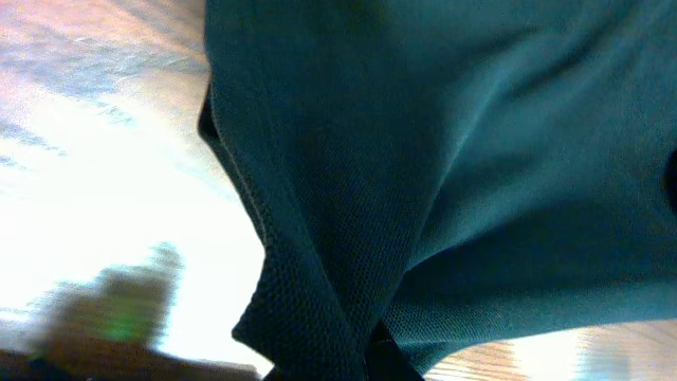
Operator: Please give distance of the spot at pixel (599, 346) from the spot at pixel (546, 349).
A. 9.9cm B. 17.1cm
Robot: A.
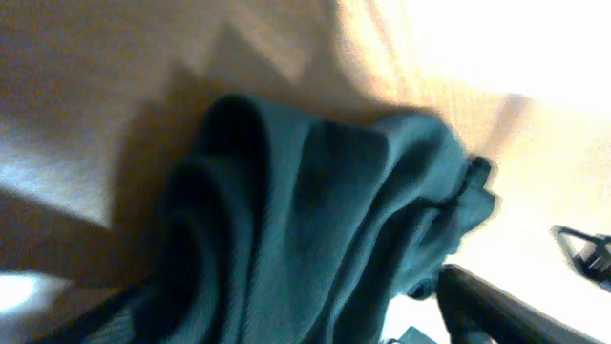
Operator: Please give distance of the spot at pixel (179, 227) from the spot at pixel (297, 153).
A. 18.5cm B. 3.9cm C. 8.5cm D. 40.1cm
Robot: B.
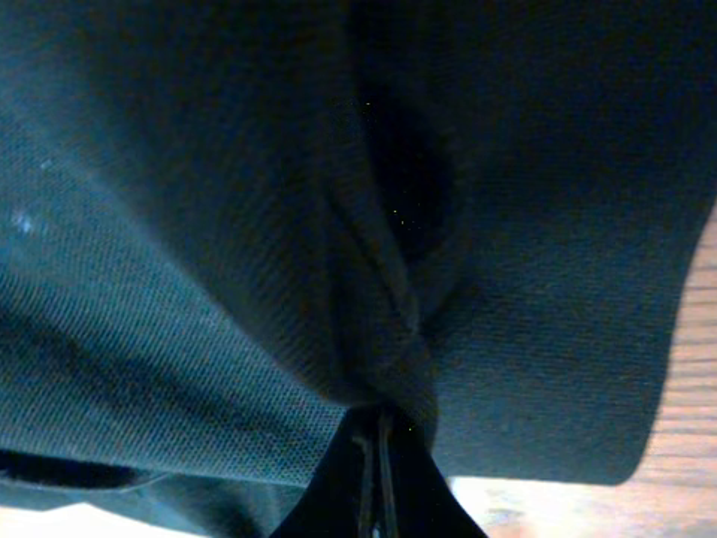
Operator: Please give distance of the spot at pixel (701, 97) from the spot at pixel (366, 410).
A. 17.7cm B. 37.6cm C. 8.4cm D. 79.7cm
Robot: C.
